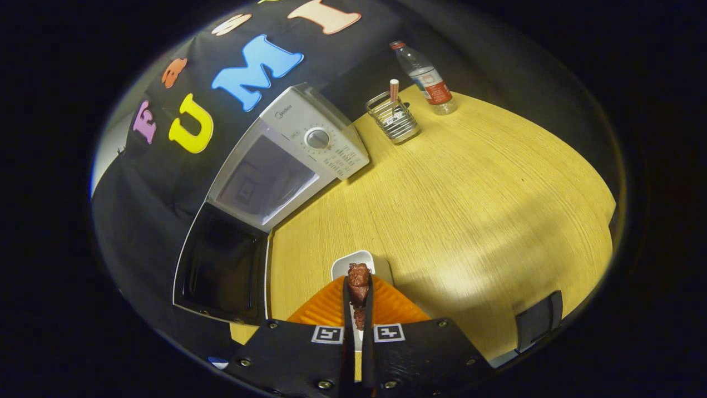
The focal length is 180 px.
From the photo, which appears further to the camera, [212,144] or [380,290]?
[212,144]

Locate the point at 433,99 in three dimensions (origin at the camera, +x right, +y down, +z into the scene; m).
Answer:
(0.162, -0.238, 0.299)

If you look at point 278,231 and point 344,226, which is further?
point 278,231

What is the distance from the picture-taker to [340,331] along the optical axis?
61mm

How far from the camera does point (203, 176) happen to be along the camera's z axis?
29.00 inches

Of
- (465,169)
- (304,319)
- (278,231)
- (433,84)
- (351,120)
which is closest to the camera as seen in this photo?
(304,319)

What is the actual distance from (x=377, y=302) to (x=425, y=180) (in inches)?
9.23

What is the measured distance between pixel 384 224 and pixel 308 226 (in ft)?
0.684

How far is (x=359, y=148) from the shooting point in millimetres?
362

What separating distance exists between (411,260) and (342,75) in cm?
67.5

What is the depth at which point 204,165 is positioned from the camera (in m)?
0.702

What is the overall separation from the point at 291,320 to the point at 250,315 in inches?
14.02

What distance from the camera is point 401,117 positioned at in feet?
1.054

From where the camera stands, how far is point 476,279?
0.143 metres

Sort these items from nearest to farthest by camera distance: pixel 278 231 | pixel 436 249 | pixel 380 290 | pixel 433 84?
1. pixel 380 290
2. pixel 436 249
3. pixel 433 84
4. pixel 278 231

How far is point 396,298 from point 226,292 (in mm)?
398

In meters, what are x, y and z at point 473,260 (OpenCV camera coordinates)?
(0.132, 0.076, 0.159)

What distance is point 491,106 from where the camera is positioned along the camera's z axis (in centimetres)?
24.7

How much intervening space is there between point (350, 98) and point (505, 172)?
589mm

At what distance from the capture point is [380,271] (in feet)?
0.641

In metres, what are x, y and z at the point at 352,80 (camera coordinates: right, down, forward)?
(-0.007, -0.488, 0.521)

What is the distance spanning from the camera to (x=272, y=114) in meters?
0.262
